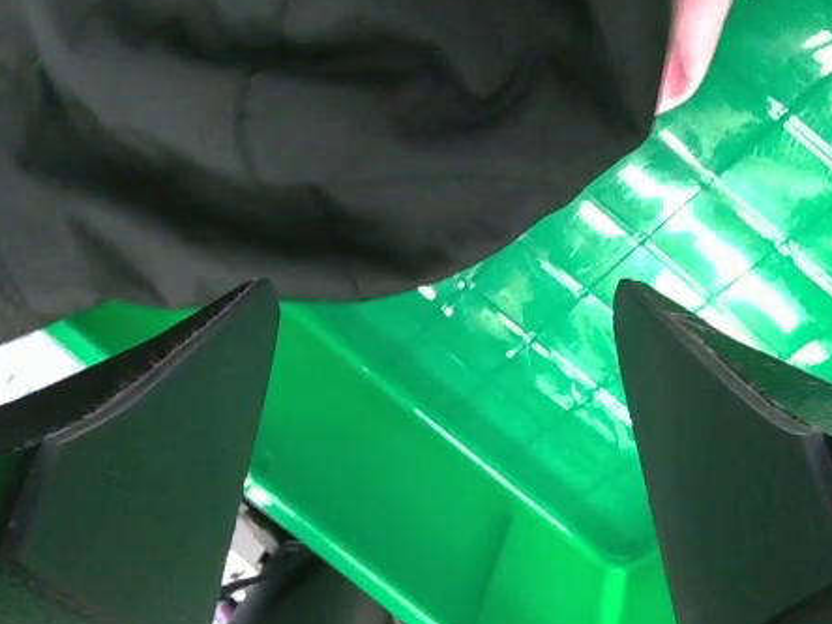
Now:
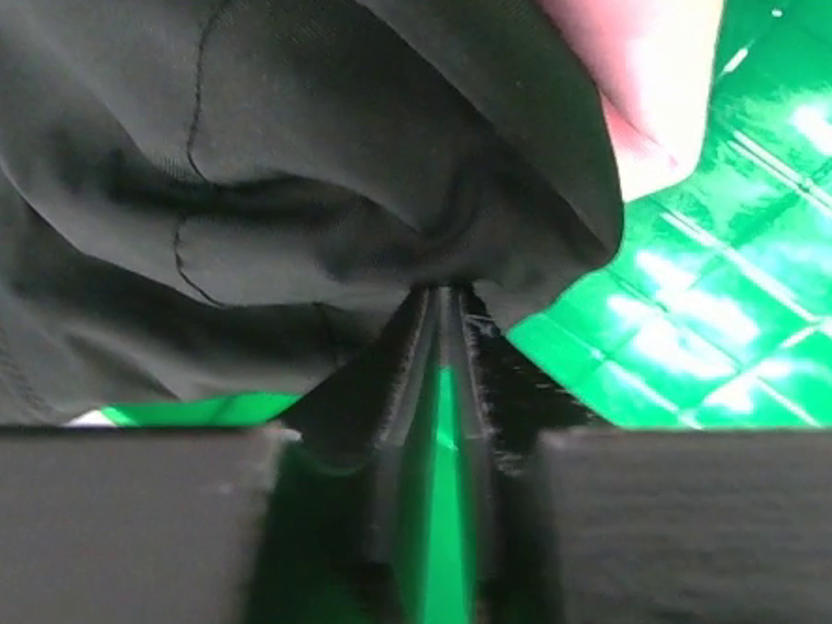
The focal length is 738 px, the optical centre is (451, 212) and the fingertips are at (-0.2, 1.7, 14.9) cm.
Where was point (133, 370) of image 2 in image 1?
[126, 263]
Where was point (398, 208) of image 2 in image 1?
[469, 75]
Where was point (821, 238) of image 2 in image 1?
[791, 164]
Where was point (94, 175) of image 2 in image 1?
[155, 33]
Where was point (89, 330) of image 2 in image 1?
[92, 213]
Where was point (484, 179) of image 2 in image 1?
[542, 53]
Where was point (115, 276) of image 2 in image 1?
[125, 158]
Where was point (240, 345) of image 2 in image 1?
[249, 238]
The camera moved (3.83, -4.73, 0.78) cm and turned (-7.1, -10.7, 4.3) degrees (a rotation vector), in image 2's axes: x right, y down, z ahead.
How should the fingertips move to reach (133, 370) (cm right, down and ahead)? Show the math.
Match in image 1: (126, 263)
Lens distortion: small
Corrected for the turn = (126, 263) rotated by (7.1, 10.7, -4.3) degrees = (281, 189)
Parallax in y = 189 − 370 = -181 px
Pixels from centre = 189 − 212 = -23 px
Depth = (focal length × move down − pixels from centre × move ahead) / parallax = (738 × (-4.73) − (-23) × 0.78) / (-181) = (-3490.74 − (-17.94)) / (-181) = -3472.8 / (-181) = 19.2 cm
Right of the camera = (x − centre x) × depth / focal length = (133 − 451) × 19.2 / 738 = -8.3 cm
Down from the camera = (y − centre y) × depth / focal length = (370 − 212) × 19.2 / 738 = 4.1 cm
Offset = (right, down, depth) − fingertips = (-8.3, 4.1, 19.2) − (-0.2, 1.7, 14.9) = (-8.1, 2.4, 4.3) cm
Would closing now pinch that exact spot? no
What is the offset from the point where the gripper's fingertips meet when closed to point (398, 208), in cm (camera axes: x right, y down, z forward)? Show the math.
Match in image 1: (469, 75)
Lens distortion: small
Corrected for the turn = (469, 75) rotated by (7.1, 10.7, -4.3) degrees = (597, -33)
Parallax in y = -33 − 208 = -241 px
Pixels from centre = -33 − 212 = -245 px
Depth = (focal length × move down − pixels from centre × move ahead) / parallax = (738 × (-4.73) − (-245) × 0.78) / (-241) = (-3490.74 − (-191.1)) / (-241) = -3299.64 / (-241) = 13.7 cm
Right of the camera = (x − centre x) × depth / focal length = (398 − 451) × 13.7 / 738 = -1.0 cm
Down from the camera = (y − centre y) × depth / focal length = (208 − 212) × 13.7 / 738 = -0.1 cm
Offset = (right, down, depth) − fingertips = (-1.0, -0.1, 13.7) − (-0.2, 1.7, 14.9) = (-0.8, -1.8, -1.2) cm
Would closing now pinch that exact spot? no
